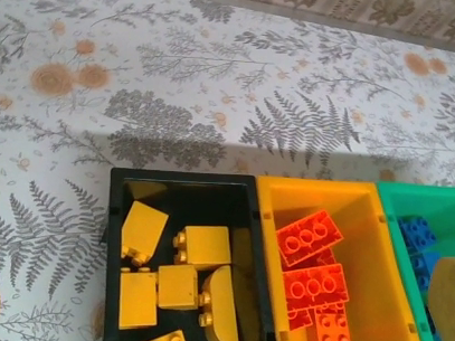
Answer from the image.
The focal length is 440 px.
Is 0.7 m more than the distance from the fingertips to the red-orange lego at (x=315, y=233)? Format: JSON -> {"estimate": true}
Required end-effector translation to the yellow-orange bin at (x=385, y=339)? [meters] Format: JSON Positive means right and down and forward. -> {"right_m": 0.148, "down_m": 0.247, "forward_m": 0.174}
